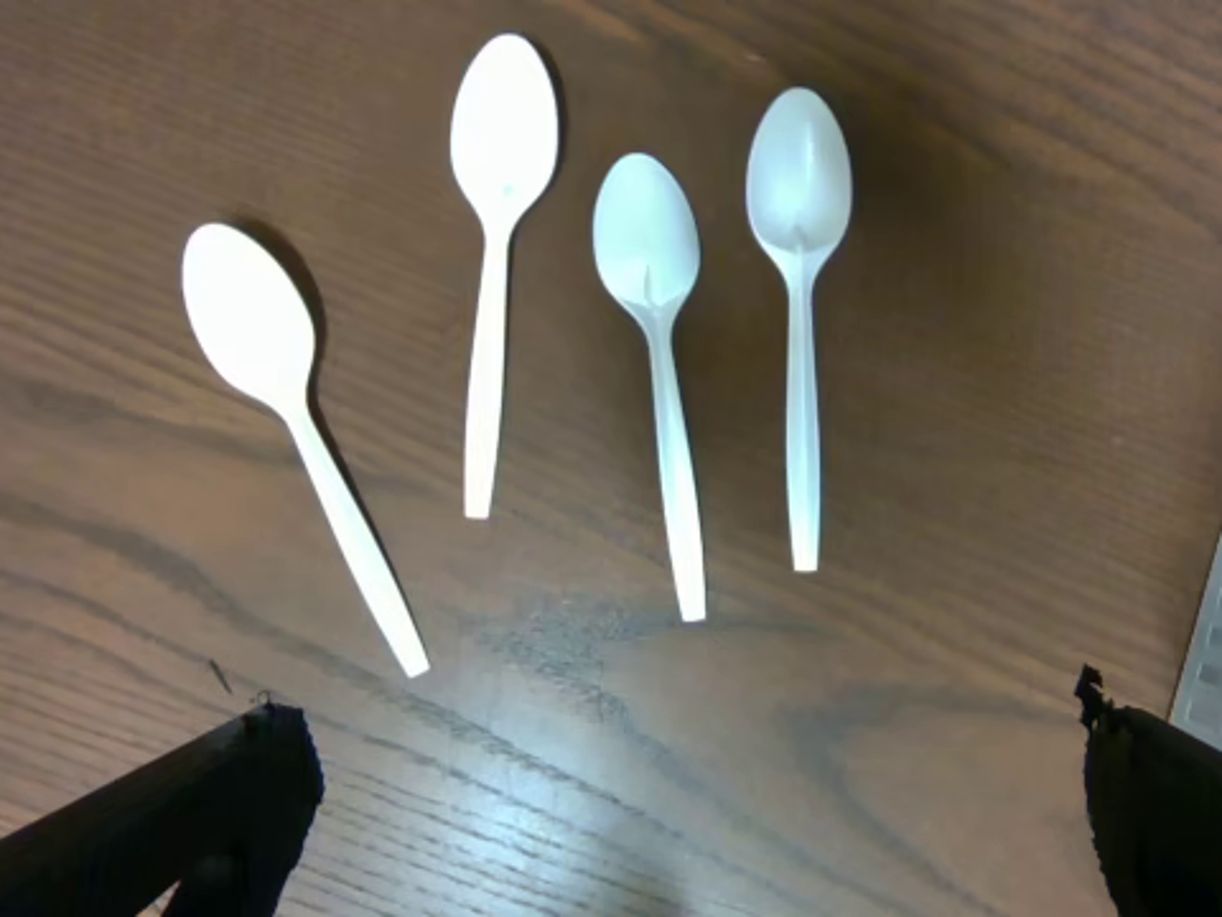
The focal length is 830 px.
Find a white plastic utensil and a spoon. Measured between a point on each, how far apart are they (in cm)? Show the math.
White plastic utensil: pixel (507, 123), depth ≈ 29.1 cm
Spoon: pixel (245, 306), depth ≈ 28.3 cm
Difference across the image ≈ 11.0 cm
Depth difference = 29.1 − 28.3 = 0.8 cm
Straight-line distance = √(difference across the image² + depth difference²) = √(11.0² + 0.8²) = 11.0 cm
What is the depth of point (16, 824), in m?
0.28
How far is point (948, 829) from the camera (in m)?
0.29
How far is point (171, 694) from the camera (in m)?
0.28
